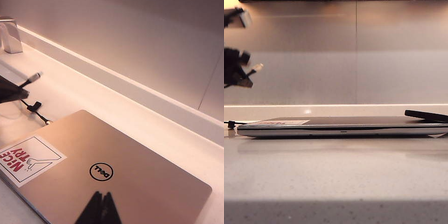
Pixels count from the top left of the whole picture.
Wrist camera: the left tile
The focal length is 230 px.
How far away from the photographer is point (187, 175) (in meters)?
0.406

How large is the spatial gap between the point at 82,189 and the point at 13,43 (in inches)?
25.03

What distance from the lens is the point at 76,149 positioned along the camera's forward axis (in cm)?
42.4

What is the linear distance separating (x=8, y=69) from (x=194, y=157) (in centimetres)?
58.9

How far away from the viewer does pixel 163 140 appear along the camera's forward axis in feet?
1.706

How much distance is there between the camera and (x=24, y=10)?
843 mm

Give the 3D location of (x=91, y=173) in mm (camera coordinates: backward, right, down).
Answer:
(-380, -34, 102)

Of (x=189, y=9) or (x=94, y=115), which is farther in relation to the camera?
(x=94, y=115)

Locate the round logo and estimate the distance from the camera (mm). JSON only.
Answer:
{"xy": [100, 171], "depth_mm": 386}

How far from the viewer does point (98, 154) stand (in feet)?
1.378

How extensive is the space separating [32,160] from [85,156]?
8.8 centimetres

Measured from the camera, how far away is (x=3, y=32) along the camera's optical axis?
76.0 cm

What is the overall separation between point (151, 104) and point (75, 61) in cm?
29.8

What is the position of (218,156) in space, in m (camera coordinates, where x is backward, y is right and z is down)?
(-0.498, 0.236, 0.100)

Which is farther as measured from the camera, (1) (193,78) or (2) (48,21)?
(2) (48,21)

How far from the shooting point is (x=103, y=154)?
422mm

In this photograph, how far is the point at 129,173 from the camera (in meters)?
0.390

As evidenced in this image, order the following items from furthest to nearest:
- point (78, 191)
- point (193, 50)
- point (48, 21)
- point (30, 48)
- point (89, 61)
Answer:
point (30, 48) → point (48, 21) → point (89, 61) → point (193, 50) → point (78, 191)
